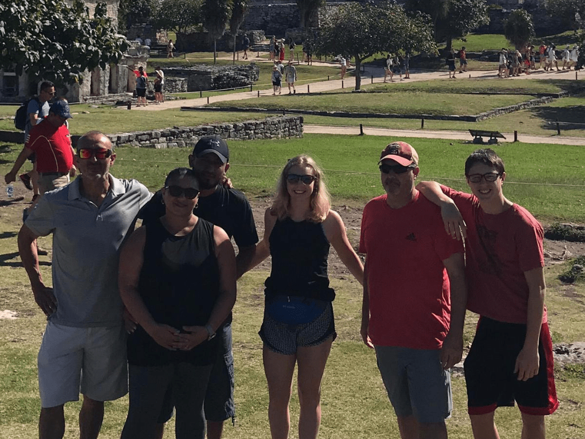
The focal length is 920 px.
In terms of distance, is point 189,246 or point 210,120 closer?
point 189,246

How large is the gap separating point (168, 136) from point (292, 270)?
17.2 meters

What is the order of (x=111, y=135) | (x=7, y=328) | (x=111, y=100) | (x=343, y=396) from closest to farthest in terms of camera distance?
1. (x=343, y=396)
2. (x=7, y=328)
3. (x=111, y=135)
4. (x=111, y=100)

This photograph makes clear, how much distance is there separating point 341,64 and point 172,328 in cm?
4237

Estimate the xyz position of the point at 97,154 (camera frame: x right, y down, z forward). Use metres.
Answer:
(-1.08, -0.36, 5.12)

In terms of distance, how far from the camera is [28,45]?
17.9 meters

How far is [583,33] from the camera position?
38.8 meters

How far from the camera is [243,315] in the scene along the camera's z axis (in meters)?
8.93

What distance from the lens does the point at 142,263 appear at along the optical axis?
4863 mm

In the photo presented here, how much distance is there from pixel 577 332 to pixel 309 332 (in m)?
4.11

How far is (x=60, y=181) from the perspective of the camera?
1035 cm

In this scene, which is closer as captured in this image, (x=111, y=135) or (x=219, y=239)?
(x=219, y=239)

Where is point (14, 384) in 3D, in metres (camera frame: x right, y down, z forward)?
(-2.02, 1.20, 6.70)

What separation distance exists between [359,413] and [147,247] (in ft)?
7.42

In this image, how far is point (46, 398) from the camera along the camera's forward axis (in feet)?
16.7

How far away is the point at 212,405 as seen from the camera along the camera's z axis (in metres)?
5.31

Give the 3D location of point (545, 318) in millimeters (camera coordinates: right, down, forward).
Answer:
(1392, 542, 5074)

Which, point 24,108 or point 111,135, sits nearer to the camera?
point 24,108

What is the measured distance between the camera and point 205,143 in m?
5.49

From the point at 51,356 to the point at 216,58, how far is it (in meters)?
49.4

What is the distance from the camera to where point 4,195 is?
14.9 metres

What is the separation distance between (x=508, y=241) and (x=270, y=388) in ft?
5.23

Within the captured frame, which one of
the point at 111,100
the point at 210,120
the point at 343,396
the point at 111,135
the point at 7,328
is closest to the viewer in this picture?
the point at 343,396
